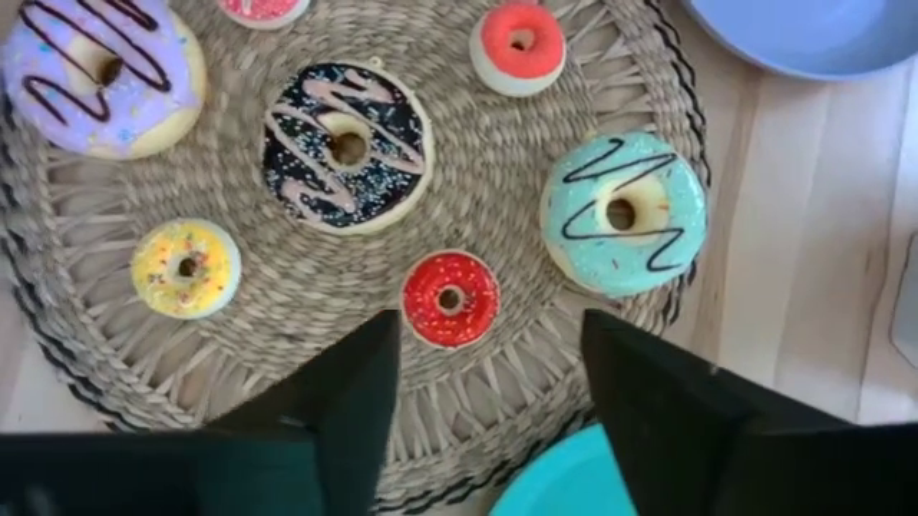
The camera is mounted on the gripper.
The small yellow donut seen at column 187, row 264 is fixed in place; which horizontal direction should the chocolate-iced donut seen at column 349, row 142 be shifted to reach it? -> Left
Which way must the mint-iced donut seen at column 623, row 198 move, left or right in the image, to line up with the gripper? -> Left
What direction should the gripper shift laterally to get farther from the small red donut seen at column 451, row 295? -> Right
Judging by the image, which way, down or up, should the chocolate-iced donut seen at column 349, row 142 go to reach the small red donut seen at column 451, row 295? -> Down
